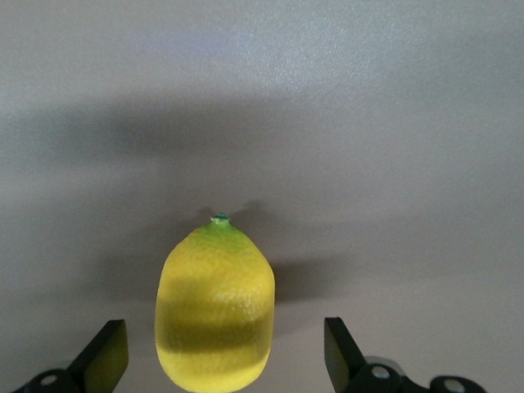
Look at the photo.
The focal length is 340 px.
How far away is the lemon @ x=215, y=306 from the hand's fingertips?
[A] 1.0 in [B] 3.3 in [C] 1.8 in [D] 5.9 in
[A]
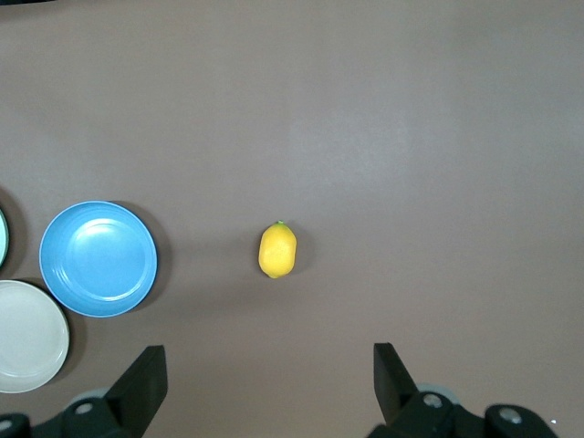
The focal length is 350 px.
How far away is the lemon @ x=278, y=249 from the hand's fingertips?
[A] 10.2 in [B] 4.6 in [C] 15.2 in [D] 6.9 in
[C]
